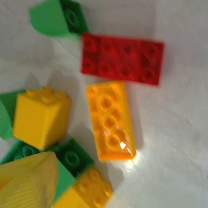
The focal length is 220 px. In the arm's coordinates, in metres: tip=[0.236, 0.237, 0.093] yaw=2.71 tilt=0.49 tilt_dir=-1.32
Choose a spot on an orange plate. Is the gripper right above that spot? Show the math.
Orange plate: at (109, 119)
Going straight down, the gripper lands at: (167, 117)
Error right in the picture ~ -0.046 m
Error up in the picture ~ -0.003 m
Picture right, in the arm's axes = (cos(yaw), sin(yaw)) = (cos(2.71), sin(2.71)) = (-0.908, 0.418)
Picture up, in the arm's axes = (-sin(yaw), cos(yaw)) = (-0.418, -0.908)
Move = error right * picture right + error up * picture up = -0.046 * (-0.908, 0.418) + (-0.003) * (-0.418, -0.908) = (0.043, -0.017) m
Goal = tip + move = (0.236, 0.237) + (0.043, -0.017) = (0.279, 0.220) m
Distance to move = sqrt(0.043**2 + (-0.017)**2) = 0.046 m
Lined up (within 0.02 m)? 0.046 >= 0.02, so no
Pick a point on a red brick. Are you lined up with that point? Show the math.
Red brick: at (123, 58)
Going straight down, the gripper lands at: (167, 117)
Error right in the picture ~ -0.028 m
Error up in the picture ~ 0.047 m
Picture right, in the arm's axes = (cos(yaw), sin(yaw)) = (cos(2.71), sin(2.71)) = (-0.908, 0.418)
Picture up, in the arm's axes = (-sin(yaw), cos(yaw)) = (-0.418, -0.908)
Move = error right * picture right + error up * picture up = -0.028 * (-0.908, 0.418) + 0.047 * (-0.418, -0.908) = (0.006, -0.054) m
Goal = tip + move = (0.236, 0.237) + (0.006, -0.054) = (0.242, 0.183) m
Distance to move = sqrt(0.006**2 + (-0.054)**2) = 0.054 m
Lined up (within 0.02 m)? 0.054 >= 0.02, so no
